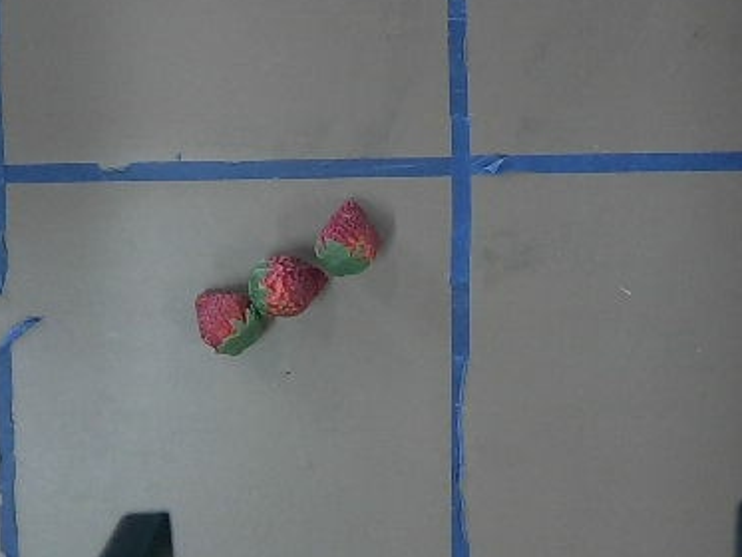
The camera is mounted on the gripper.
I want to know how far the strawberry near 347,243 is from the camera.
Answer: roughly 46.8cm
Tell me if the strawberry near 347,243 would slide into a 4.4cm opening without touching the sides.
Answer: yes
